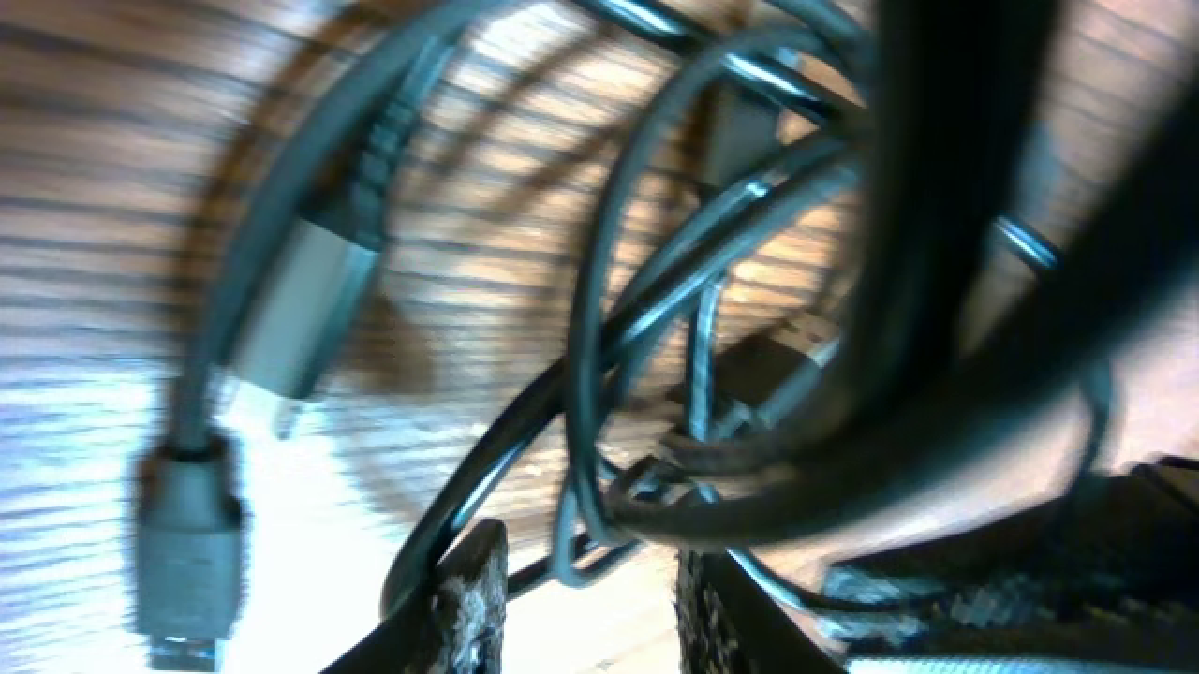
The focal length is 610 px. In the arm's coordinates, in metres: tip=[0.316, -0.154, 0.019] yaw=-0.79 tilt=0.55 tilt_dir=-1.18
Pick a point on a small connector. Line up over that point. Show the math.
Small connector: at (190, 545)
Spot straight below the gripper: (589, 543)
Gap right in the picture ≈ -0.054 m
Gap up in the picture ≈ 0.005 m
Picture right, in the arm's axes = (cos(yaw), sin(yaw)) = (cos(-0.79), sin(-0.79)) = (0.704, -0.710)
Picture up, in the arm's axes = (-sin(yaw), cos(yaw)) = (0.710, 0.704)
Move = gap right * picture right + gap up * picture up = -0.054 * (0.704, -0.710) + 0.005 * (0.710, 0.704) = (-0.034, 0.042) m
New position = tip + move = (0.316, -0.154) + (-0.034, 0.042) = (0.282, -0.112) m
Length of the move = sqrt((-0.034)^2 + 0.042^2) = 0.054 m
Lined up before the move (within 0.02 m)? 0.054 >= 0.02, so no
